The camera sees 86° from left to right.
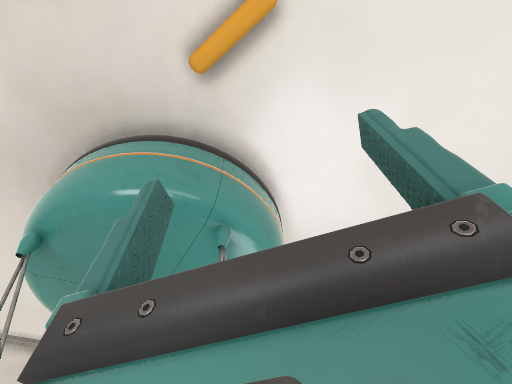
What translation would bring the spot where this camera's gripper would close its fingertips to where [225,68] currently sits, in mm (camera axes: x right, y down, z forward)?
(-57, -211, 353)

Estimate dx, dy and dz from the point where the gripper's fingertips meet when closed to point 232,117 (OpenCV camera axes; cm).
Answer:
(-4.9, -13.5, 40.6)

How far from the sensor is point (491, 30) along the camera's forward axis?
0.49 m

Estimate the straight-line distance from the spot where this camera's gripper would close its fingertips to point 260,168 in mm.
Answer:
479

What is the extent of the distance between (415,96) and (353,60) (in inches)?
6.09

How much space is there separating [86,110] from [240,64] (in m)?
0.31

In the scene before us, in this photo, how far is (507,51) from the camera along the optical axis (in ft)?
1.67

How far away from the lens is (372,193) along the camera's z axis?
0.69 meters

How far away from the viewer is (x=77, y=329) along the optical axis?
0.221 ft

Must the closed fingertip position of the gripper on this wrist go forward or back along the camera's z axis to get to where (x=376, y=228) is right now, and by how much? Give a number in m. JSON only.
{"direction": "back", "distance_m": 0.090}

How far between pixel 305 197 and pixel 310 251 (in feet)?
2.07

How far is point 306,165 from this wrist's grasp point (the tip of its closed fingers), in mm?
494

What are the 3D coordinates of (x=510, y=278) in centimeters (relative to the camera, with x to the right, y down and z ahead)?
(4.3, 1.5, 4.6)

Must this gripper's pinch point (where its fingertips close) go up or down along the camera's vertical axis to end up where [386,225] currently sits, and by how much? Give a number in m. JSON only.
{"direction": "down", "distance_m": 0.023}

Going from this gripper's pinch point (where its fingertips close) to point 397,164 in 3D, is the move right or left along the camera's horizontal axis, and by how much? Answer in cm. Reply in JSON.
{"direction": "right", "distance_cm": 5.3}

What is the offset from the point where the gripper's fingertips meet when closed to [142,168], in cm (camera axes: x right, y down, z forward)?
(-18.7, -2.3, 29.9)

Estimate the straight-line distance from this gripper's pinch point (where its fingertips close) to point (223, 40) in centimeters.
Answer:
37.9

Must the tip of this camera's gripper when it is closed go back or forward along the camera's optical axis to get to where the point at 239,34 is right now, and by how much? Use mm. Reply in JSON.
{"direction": "forward", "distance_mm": 294}

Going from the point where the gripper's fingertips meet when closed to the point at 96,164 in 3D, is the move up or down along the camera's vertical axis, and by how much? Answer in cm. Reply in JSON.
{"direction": "up", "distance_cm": 3.1}

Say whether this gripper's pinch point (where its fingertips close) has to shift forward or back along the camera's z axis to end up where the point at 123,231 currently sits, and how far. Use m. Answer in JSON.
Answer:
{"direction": "back", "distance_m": 0.032}
